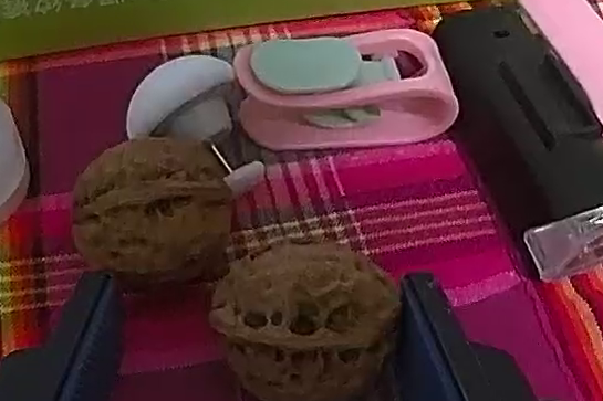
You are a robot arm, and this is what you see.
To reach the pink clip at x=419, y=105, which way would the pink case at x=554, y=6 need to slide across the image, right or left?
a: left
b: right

a

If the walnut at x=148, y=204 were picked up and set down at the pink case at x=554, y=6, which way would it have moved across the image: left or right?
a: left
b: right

b

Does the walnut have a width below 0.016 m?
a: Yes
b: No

b

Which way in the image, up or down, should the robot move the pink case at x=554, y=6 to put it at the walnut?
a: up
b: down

b

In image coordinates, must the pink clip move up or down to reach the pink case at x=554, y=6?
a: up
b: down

a

